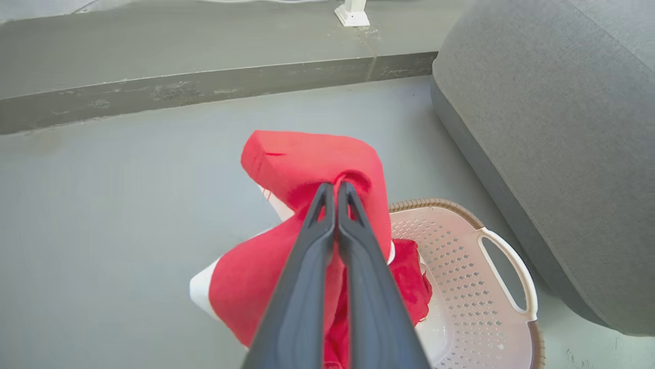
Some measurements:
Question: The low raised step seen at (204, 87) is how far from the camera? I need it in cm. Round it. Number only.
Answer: 49

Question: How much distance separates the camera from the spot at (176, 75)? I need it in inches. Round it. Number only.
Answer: 18

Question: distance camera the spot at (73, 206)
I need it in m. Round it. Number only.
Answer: 0.38

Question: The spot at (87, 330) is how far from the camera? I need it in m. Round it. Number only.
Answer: 0.31

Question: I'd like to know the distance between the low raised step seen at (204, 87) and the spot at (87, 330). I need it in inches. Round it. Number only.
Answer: 17

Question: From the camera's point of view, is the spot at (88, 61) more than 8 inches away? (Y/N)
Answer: Y.

